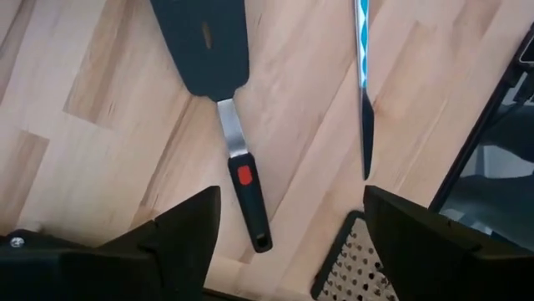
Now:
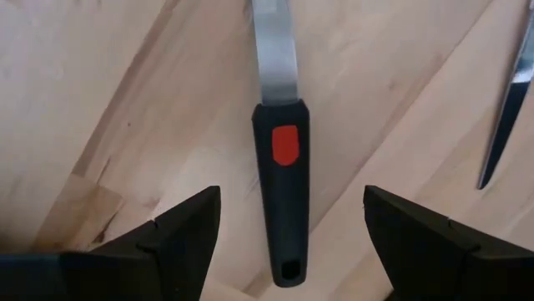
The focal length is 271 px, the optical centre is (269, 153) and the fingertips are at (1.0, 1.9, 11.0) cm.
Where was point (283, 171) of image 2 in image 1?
[245, 188]
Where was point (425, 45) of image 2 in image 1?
[311, 110]
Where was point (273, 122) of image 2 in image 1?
[237, 165]
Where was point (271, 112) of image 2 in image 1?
[235, 160]
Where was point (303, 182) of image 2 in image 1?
[257, 192]
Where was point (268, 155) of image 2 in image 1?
[237, 181]
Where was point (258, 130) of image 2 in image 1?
[230, 169]
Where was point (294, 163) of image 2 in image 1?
[250, 183]
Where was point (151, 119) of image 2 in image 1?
[177, 171]
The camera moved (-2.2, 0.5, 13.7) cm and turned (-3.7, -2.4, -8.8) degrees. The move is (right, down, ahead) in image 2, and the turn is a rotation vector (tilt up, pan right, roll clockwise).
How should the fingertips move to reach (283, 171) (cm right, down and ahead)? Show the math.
Same point in image 1: (245, 188)
Lens distortion: small
With the camera's turn undone = (245, 188) rotated by (3.7, 2.4, 8.8) degrees = (253, 167)
Parallax in x = 253 − 283 = -30 px
Pixels from centre = 253 − 269 = -16 px
Depth = (focal length × move right − pixels from centre × move ahead) ÷ parallax = (271 × (-2.2) − (-16) × 13.7) ÷ (-30) = (-596.2 − (-219.2)) ÷ (-30) = -377 ÷ (-30) = 12.6 cm
Right of the camera = (x − centre x) × depth ÷ focal length = (283 − 269) × 12.6 ÷ 271 = 0.7 cm
Down from the camera = (y − centre y) × depth ÷ focal length = (171 − 153) × 12.6 ÷ 271 = 0.8 cm
Offset = (right, down, depth) − fingertips = (0.7, 0.8, 12.6) − (1.0, 1.9, 11.0) = (-0.3, -1.1, 1.6) cm
Between the fingers? no
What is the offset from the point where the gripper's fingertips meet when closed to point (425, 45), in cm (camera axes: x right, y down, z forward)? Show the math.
Same point in image 1: (311, 110)
Lens distortion: small
With the camera's turn undone = (311, 110) rotated by (3.7, 2.4, 8.8) degrees = (331, 99)
Parallax in x = 331 − 425 = -94 px
Pixels from centre = 331 − 269 = 62 px
Depth = (focal length × move right − pixels from centre × move ahead) ÷ parallax = (271 × (-2.2) − 62 × 13.7) ÷ (-94) = (-596.2 − 849.4) ÷ (-94) = -1445.6 ÷ (-94) = 15.4 cm
Right of the camera = (x − centre x) × depth ÷ focal length = (425 − 269) × 15.4 ÷ 271 = 8.9 cm
Down from the camera = (y − centre y) × depth ÷ focal length = (45 − 153) × 15.4 ÷ 271 = -6.1 cm
Offset = (right, down, depth) − fingertips = (8.9, -6.1, 15.4) − (1.0, 1.9, 11.0) = (7.9, -8.0, 4.4) cm
Between the fingers? no
